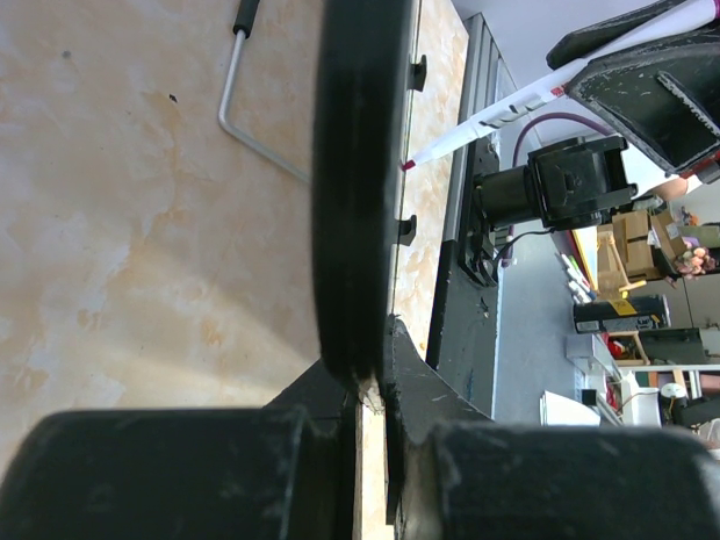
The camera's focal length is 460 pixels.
foreground pick, pixel x=664, y=316 vs pixel x=619, y=109	Pixel x=619, y=109
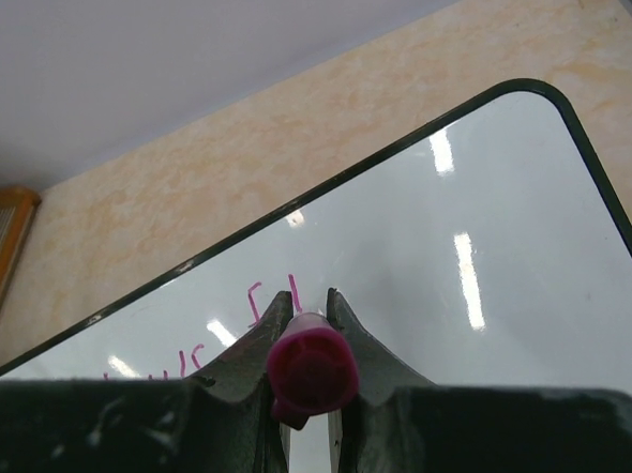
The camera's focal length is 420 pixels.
foreground pick, pixel x=363, y=214 vs pixel x=152, y=77	Pixel x=363, y=214
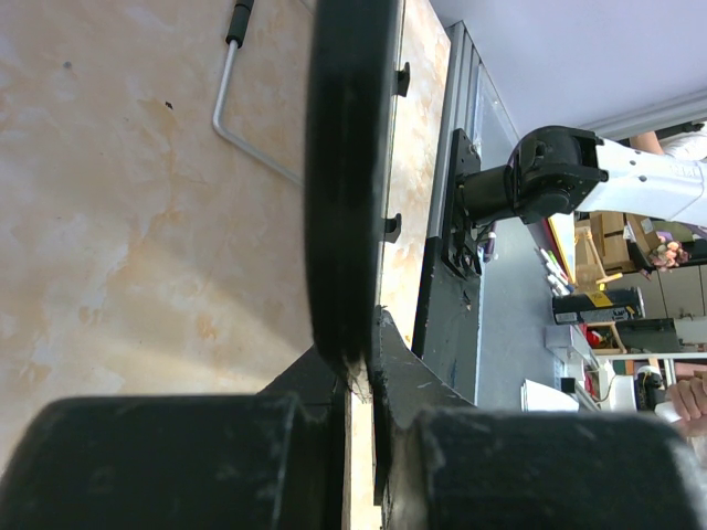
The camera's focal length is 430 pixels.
foreground pick, pixel x=220, y=385 vs pixel x=418, y=145	Pixel x=220, y=385
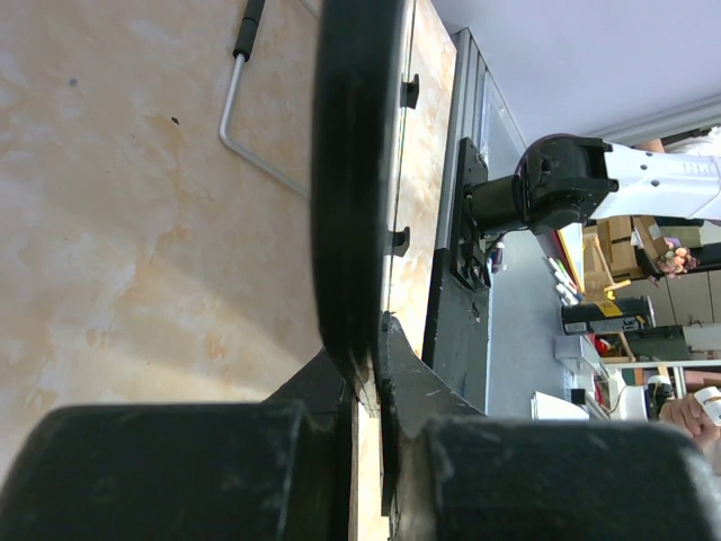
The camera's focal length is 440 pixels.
foreground pick, pixel x=236, y=209 vs pixel x=644, y=195	Pixel x=236, y=209
